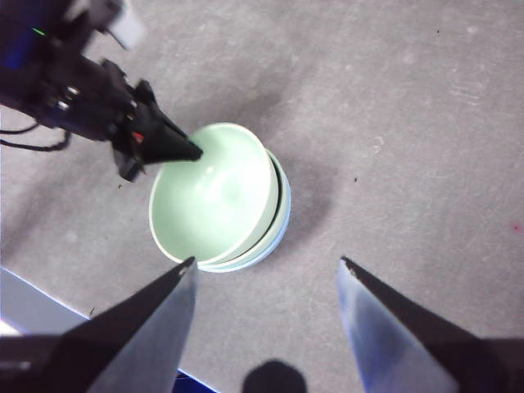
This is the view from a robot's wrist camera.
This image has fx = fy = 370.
Q: Give me the range from the camera to the stacked bowls @ (x=218, y=197).
(A) 58.8cm (B) 40.1cm (C) 27.3cm
A: B
Q: Operator question: is the stacked bowls @ (x=218, y=197) to the gripper's left in this view?
(A) No (B) Yes
A: B
